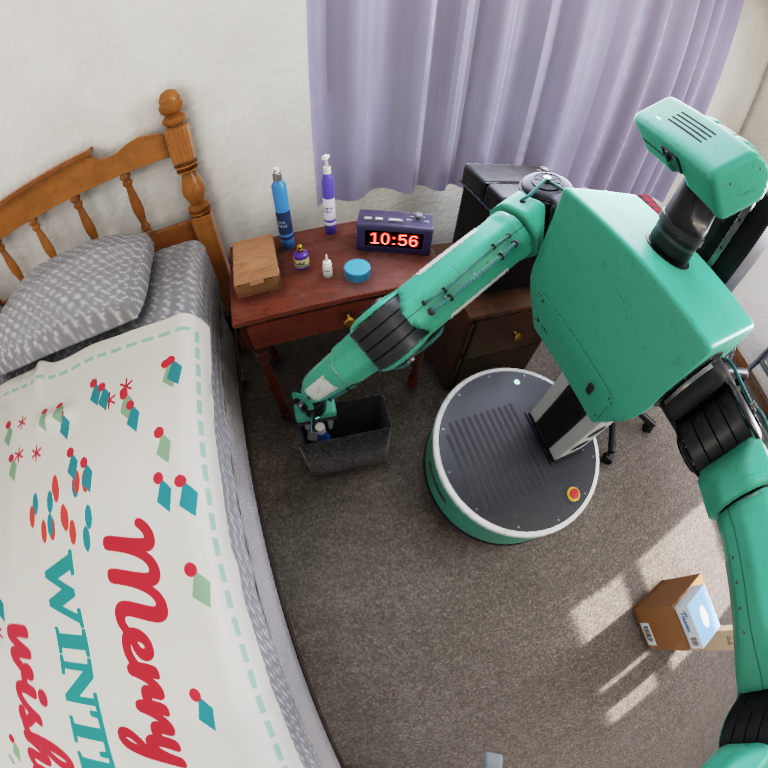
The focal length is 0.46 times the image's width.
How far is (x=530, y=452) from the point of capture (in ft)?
3.339

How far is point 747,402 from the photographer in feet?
0.936

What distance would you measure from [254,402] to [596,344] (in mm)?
1239

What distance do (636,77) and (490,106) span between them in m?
0.723

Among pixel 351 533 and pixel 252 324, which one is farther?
pixel 351 533

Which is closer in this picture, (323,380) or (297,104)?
(323,380)

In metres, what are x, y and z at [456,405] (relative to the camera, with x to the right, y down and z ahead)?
(0.226, 0.067, 1.095)

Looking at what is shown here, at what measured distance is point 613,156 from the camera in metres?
1.069

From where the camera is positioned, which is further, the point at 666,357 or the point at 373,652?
the point at 373,652

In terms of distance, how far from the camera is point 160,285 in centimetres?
81.8

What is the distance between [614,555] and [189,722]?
4.697ft

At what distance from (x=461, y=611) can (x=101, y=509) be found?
41.99 inches

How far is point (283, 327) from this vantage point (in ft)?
2.859

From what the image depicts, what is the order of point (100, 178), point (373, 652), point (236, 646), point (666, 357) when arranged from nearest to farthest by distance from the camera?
point (666, 357), point (236, 646), point (100, 178), point (373, 652)

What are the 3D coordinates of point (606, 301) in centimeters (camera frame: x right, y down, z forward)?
(32.0, -11.9, 43.4)

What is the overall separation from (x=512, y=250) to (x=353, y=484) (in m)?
0.951

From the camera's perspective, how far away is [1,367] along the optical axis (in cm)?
58.9

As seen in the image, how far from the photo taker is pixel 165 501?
0.526 m

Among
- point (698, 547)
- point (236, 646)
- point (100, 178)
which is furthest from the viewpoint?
point (698, 547)

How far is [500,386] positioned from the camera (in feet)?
3.733

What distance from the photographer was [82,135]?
0.569 meters

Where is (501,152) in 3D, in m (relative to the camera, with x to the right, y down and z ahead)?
(0.413, -0.815, 1.025)

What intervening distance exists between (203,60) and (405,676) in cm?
188.8
